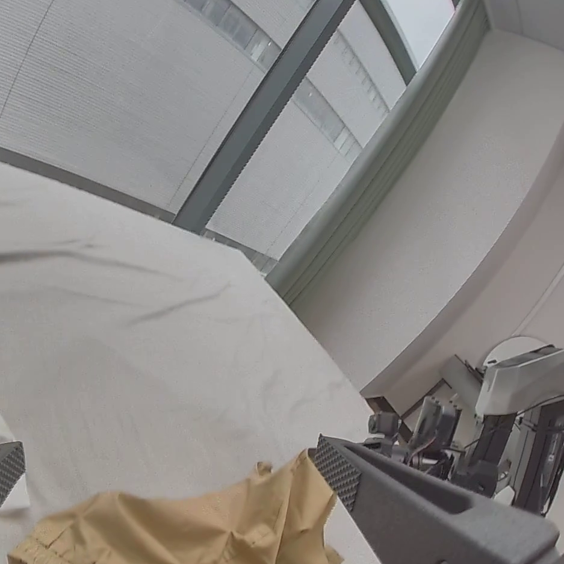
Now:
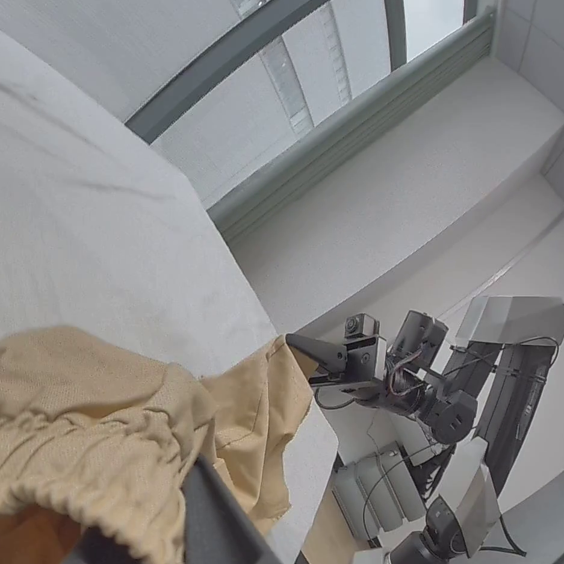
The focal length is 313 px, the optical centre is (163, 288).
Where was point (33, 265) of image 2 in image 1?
[116, 408]
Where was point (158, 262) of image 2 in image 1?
[217, 365]
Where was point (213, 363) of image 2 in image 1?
[272, 449]
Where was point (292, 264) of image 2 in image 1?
[365, 303]
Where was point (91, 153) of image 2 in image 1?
[147, 280]
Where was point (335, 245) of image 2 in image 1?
[403, 273]
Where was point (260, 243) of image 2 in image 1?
[330, 290]
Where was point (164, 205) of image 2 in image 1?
[220, 300]
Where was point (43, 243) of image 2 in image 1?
[121, 387]
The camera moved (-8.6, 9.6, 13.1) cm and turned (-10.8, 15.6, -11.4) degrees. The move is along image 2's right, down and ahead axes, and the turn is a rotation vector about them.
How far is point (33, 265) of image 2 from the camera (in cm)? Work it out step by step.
Match in image 1: (116, 408)
Lens distortion: too large to triangulate
Depth ≈ 33.1 cm
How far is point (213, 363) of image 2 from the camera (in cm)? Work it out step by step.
Match in image 1: (272, 449)
Lens distortion: too large to triangulate
Depth ≈ 53.7 cm
